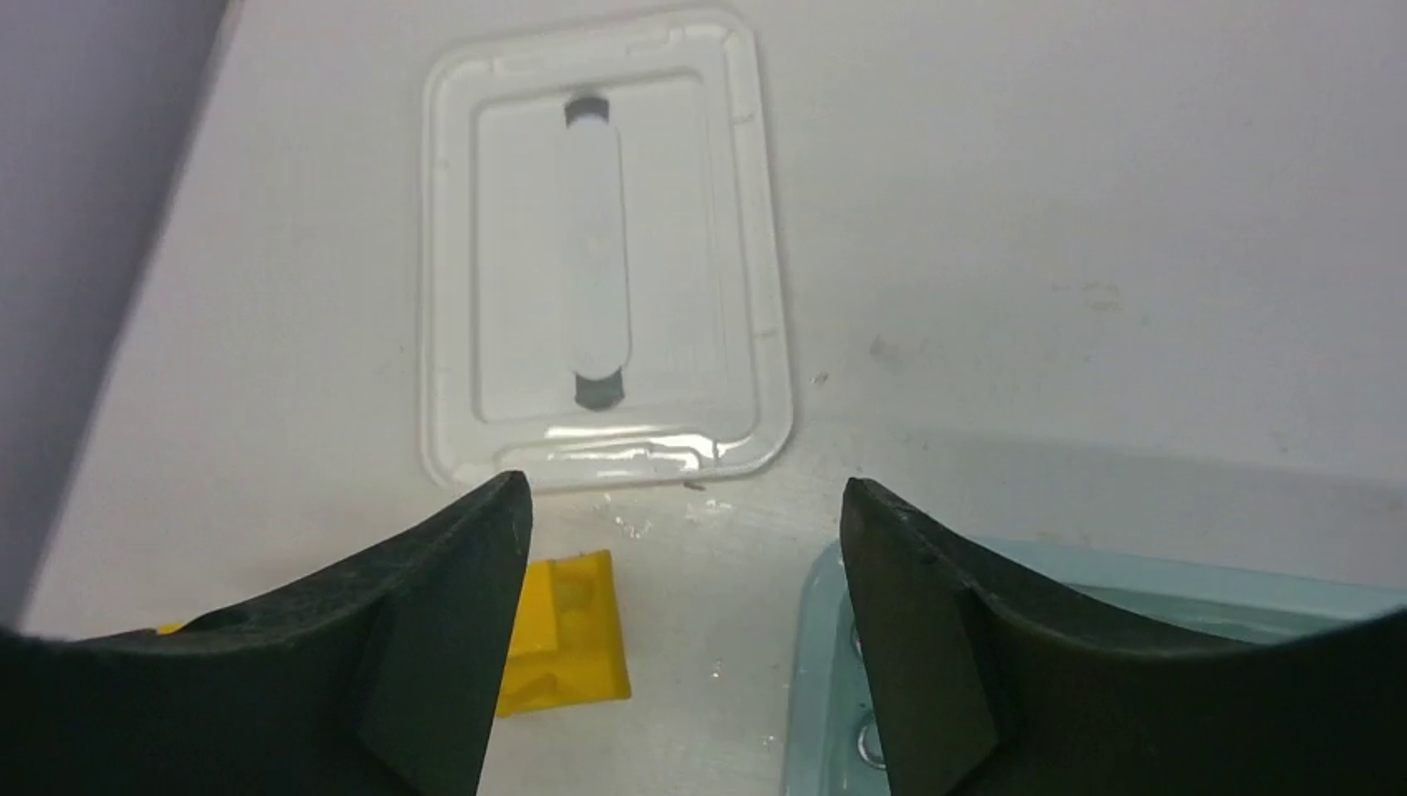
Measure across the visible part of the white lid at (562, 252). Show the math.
Actual span ≈ 21.7 cm
Edges: (424, 262), (774, 239)
Span in the image = √((774 - 424)² + (262 - 239)²) = 351 px
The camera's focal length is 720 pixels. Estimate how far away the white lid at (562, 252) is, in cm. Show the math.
Depth = focal length × actual span / span in the image = 720 × 21.7 / 351 = 44.5 cm
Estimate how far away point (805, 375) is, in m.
0.407
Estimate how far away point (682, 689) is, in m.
0.383
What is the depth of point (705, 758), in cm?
37.5
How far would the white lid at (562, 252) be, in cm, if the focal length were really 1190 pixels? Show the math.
Depth = focal length × actual span / span in the image = 1190 × 21.7 / 351 = 73.6 cm
